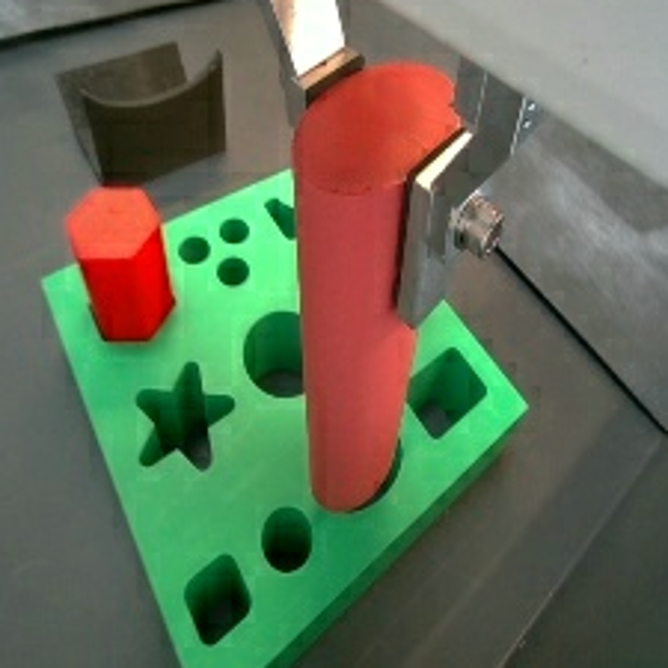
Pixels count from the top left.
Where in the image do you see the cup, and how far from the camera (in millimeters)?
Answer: I don't see the cup anywhere in the frame.
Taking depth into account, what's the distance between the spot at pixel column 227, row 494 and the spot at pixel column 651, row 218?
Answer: roughly 375 millimetres
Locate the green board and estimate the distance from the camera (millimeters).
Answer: column 182, row 526, 237 millimetres
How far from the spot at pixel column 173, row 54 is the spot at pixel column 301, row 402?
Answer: roughly 357 millimetres
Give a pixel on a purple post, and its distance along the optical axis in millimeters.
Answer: The camera can't see the purple post from here.
